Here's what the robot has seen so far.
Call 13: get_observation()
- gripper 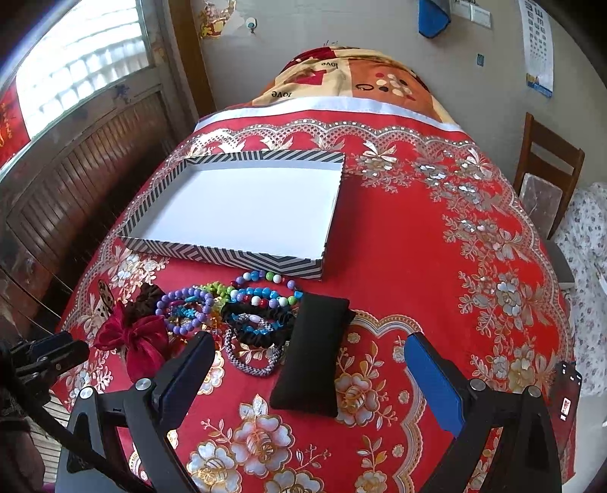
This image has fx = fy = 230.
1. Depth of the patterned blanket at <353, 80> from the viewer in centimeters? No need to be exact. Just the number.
49
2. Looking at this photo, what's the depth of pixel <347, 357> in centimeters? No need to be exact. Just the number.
20
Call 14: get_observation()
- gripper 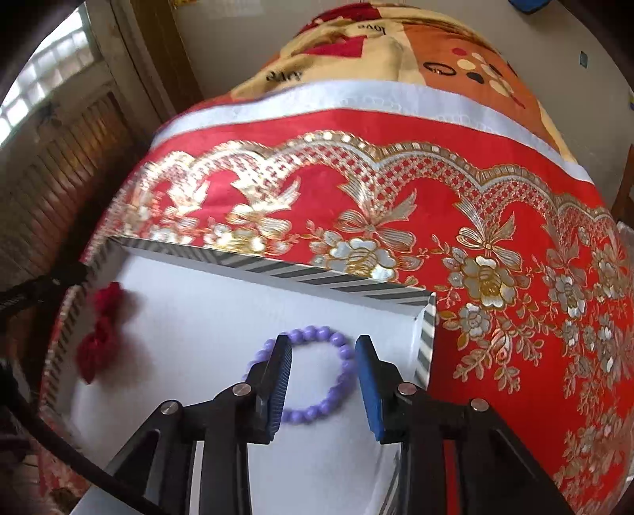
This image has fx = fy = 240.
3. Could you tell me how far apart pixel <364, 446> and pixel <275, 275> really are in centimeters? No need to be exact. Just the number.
12
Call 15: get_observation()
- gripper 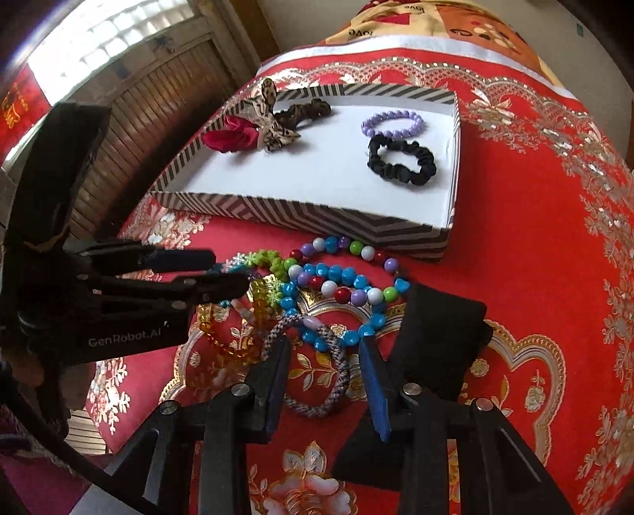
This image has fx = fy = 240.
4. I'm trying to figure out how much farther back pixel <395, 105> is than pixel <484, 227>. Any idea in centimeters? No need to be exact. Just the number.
9
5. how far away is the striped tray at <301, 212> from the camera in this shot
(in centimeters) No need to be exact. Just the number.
16
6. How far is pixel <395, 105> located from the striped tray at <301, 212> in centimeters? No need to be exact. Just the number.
22
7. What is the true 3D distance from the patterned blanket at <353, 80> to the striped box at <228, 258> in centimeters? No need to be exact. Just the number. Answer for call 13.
62
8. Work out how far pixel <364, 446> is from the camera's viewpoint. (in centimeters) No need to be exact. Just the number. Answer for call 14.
12
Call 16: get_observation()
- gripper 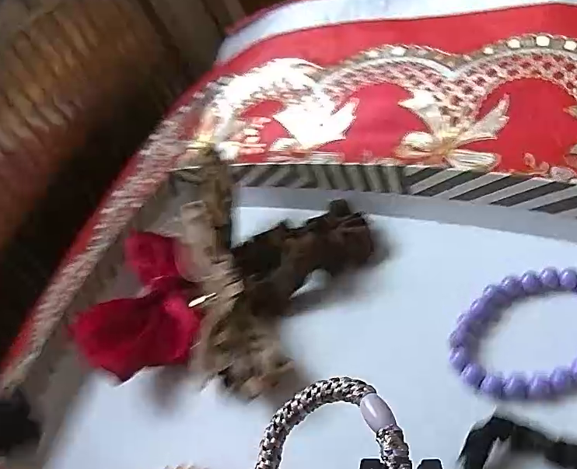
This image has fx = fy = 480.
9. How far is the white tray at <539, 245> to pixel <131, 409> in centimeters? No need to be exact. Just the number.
23
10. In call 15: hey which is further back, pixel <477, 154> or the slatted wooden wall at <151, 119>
slatted wooden wall at <151, 119>
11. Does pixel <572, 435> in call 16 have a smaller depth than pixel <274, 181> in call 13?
yes
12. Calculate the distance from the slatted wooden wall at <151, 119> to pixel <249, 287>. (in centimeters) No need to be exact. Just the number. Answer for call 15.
56
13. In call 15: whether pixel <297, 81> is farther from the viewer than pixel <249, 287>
yes
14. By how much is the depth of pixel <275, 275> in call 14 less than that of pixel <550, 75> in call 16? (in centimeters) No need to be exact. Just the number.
10
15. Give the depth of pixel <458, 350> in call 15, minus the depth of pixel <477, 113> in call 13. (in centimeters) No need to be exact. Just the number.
-45
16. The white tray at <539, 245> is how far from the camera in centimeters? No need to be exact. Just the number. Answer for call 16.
21
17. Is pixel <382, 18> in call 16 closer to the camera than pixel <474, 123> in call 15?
no
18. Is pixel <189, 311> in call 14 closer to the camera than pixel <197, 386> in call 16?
yes
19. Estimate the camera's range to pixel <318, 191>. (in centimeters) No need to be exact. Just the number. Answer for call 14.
21
